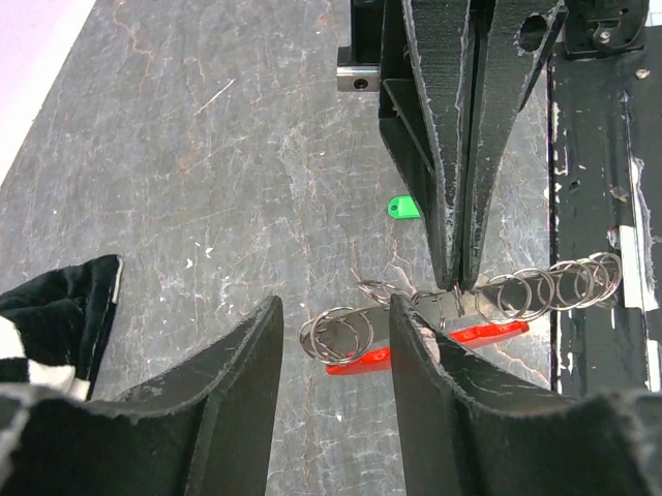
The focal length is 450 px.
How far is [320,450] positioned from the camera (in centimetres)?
36.1

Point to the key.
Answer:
[402,208]

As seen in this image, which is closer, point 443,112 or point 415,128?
point 443,112

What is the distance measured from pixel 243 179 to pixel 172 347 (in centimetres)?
19.4

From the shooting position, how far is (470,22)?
0.12m

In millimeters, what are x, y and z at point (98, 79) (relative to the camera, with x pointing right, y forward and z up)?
(-345, 668, 251)

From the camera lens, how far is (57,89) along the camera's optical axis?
691mm

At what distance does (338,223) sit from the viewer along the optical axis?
17.41 inches

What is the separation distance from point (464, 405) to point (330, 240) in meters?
0.38

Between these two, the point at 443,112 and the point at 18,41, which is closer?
the point at 443,112

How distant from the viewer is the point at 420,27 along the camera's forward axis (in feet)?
0.40

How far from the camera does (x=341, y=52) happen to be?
185 millimetres

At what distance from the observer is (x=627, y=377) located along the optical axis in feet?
1.04

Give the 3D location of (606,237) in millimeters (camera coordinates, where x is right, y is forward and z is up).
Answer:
(226, 360, 9)

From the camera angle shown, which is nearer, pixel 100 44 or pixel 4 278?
pixel 4 278

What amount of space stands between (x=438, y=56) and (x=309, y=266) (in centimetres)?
31.9

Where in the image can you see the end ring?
(337,333)

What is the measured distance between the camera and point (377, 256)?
41.5 cm

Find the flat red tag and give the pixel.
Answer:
(480, 333)

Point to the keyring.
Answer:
[544, 288]

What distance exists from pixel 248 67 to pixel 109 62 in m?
0.25
